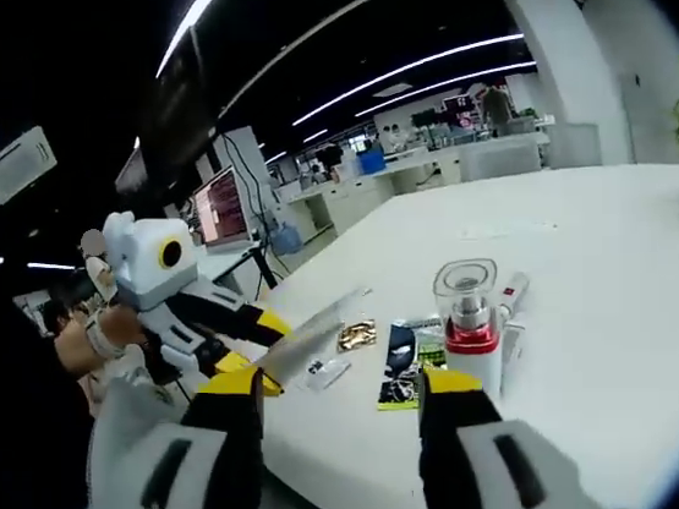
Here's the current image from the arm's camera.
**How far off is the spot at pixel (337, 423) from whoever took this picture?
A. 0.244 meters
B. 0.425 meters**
A. 0.244 meters

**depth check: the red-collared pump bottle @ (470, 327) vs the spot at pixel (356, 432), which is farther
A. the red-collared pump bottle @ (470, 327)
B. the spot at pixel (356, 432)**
B. the spot at pixel (356, 432)

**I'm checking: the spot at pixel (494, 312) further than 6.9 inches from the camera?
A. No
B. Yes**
A. No

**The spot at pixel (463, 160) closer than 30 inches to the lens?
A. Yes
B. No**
B. No

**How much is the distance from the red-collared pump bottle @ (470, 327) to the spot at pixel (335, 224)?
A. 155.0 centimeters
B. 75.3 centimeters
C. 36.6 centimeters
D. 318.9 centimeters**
D. 318.9 centimeters

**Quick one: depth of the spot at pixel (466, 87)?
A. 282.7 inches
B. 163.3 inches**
B. 163.3 inches

